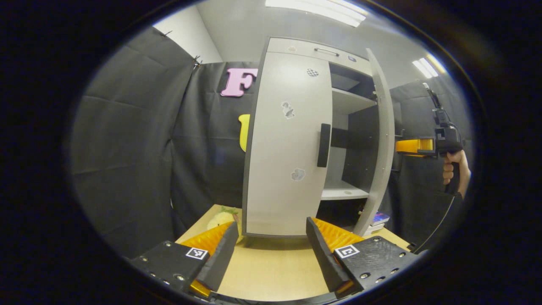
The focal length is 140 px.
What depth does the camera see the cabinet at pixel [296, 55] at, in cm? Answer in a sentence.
The camera is separated from the cabinet at pixel [296, 55] by 39.2 centimeters.

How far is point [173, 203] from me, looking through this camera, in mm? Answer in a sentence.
In this image, the depth of point [173, 203] is roughly 834 millimeters.

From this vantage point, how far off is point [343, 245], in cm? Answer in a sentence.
The z-distance from the camera to point [343, 245] is 7.5 centimeters.

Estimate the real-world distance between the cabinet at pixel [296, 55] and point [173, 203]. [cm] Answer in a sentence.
The cabinet at pixel [296, 55] and point [173, 203] are 134.6 centimeters apart.

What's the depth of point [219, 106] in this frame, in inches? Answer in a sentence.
Measured from the camera, point [219, 106] is 34.9 inches away.

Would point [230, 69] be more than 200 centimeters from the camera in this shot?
No

